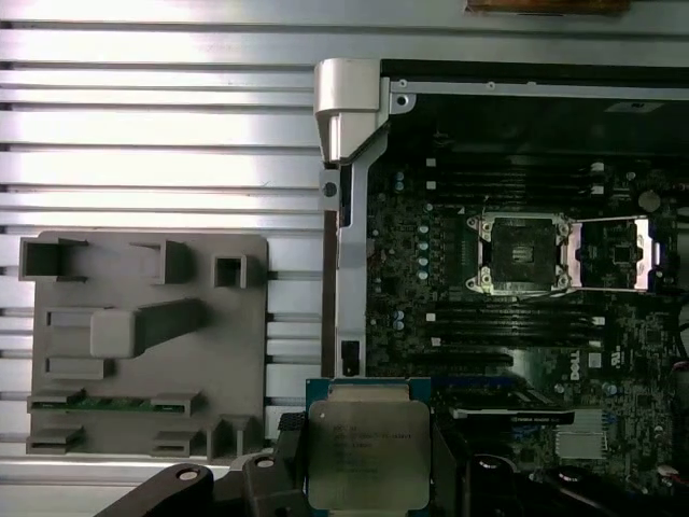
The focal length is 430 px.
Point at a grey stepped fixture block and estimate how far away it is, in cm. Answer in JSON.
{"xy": [187, 311], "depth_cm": 37.4}
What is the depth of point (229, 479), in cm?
11.0
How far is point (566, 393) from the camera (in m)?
0.384
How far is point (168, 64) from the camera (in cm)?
41.3
